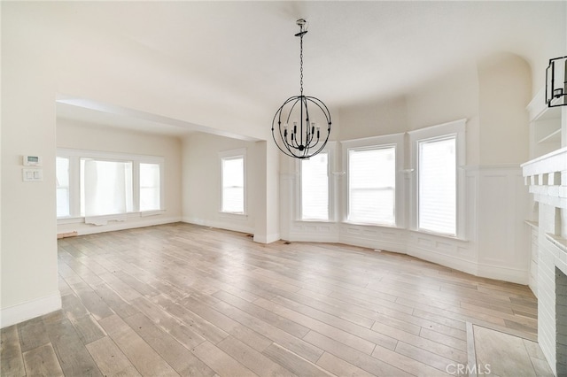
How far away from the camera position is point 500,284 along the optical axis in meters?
3.06

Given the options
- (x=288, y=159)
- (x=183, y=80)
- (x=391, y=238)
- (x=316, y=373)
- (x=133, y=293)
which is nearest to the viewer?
(x=316, y=373)

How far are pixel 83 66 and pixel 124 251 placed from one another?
3.40 m

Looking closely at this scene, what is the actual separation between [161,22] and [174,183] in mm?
6495

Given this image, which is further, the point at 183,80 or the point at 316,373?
the point at 183,80

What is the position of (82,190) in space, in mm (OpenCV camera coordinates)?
(-5338, 59, 6109)

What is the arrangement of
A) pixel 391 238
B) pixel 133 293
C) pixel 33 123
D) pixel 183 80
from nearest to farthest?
pixel 33 123
pixel 133 293
pixel 183 80
pixel 391 238

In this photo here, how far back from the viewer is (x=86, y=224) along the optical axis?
240 inches

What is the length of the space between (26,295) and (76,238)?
4.24m

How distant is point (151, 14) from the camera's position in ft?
7.18

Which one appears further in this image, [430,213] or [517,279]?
[430,213]

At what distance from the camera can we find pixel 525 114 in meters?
3.03

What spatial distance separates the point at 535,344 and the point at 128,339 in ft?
11.4

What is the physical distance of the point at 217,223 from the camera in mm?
7102

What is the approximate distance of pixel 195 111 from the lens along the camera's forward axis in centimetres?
377

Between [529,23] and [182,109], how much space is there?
169 inches

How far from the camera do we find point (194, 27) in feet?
7.82

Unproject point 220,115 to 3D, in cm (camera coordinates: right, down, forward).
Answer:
(-115, -133, 417)

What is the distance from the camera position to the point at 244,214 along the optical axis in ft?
21.1

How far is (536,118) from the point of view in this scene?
9.16 ft

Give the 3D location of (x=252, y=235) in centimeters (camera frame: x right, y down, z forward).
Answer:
(-80, 124, 603)

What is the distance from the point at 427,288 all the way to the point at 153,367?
310cm
